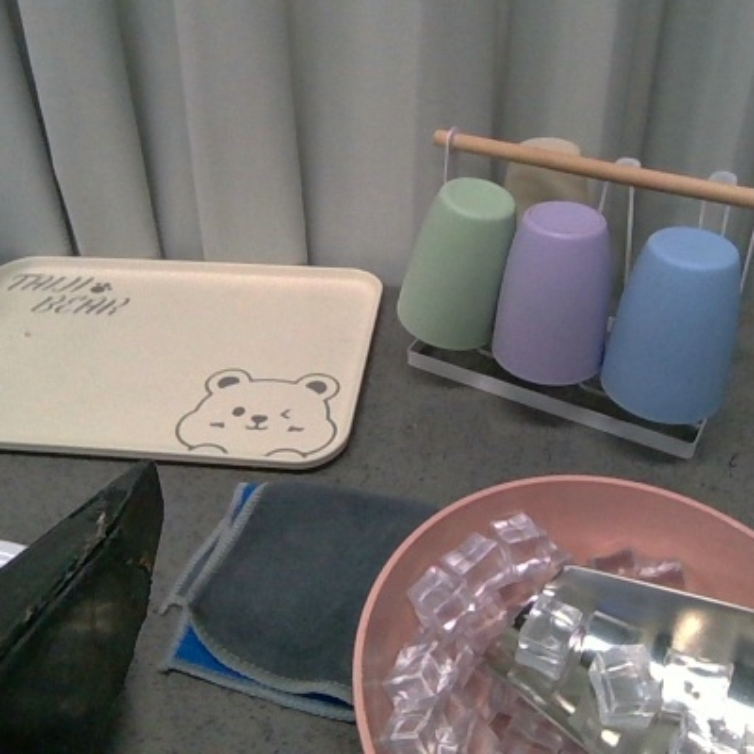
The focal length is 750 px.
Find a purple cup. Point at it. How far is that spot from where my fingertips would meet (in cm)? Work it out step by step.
Where the fingertips would meet: at (451, 479), depth: about 10.0 cm
Purple cup: at (555, 293), depth: about 47.3 cm
Forward = object depth - fingertip depth = 47.3 - 10.0 = 37.3 cm
Right of the fingertips: about 9.4 cm
Down from the fingertips: about -3.4 cm
Straight-line distance = sqrt(forward^2 + right^2 + down^2) = sqrt(37.3^2 + 9.4^2 + (-3.4)^2) = 38.6 cm
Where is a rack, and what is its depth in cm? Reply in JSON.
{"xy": [611, 168], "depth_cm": 52.2}
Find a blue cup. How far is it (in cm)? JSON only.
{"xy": [672, 321], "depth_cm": 43.7}
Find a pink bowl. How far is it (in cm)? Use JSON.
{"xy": [394, 602], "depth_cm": 31.8}
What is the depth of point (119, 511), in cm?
8.5
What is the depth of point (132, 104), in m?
0.674
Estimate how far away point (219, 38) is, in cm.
60.3
